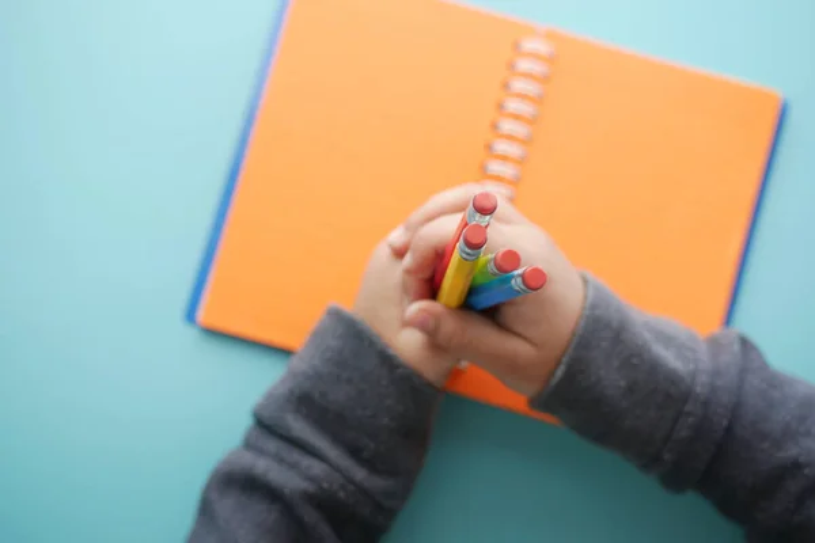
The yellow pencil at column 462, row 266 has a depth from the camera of 31.7 centimeters.
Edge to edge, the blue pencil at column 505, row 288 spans 0.8 centimeters.
